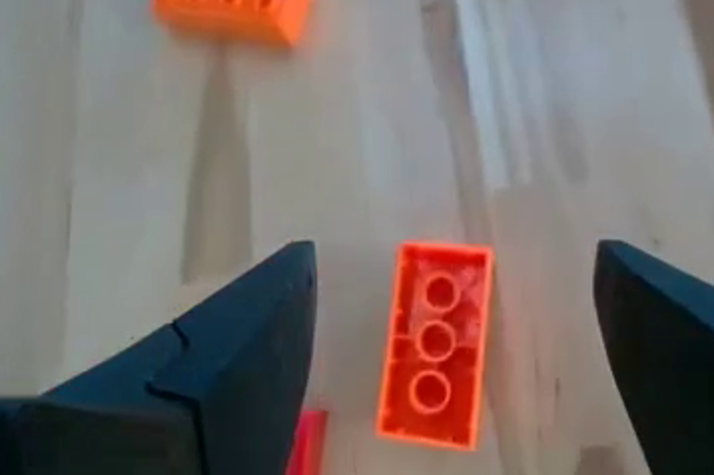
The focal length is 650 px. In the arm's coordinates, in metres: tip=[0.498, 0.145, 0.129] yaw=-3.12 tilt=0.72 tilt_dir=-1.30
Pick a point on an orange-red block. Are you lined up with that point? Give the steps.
Orange-red block: at (435, 344)
Where the gripper would land if it went straight down: (507, 327)
Offset right in the image: about -0.023 m
Offset up in the image: about -0.007 m
Image right, in the arm's axes = (cos(yaw), sin(yaw)) = (cos(-3.12), sin(-3.12)) = (-1.000, -0.022)
Image up, in the arm's axes = (-sin(yaw), cos(yaw)) = (0.022, -1.000)
Move = offset right * image right + offset up * image up = -0.023 * (-1.000, -0.022) + (-0.007) * (0.022, -1.000) = (0.023, 0.008) m
Goal = tip + move = (0.498, 0.145) + (0.023, 0.008) = (0.521, 0.153) m
Length of the move = sqrt(0.023^2 + 0.008^2) = 0.024 m
Lined up (within 0.02 m)? 0.024 >= 0.02, so no
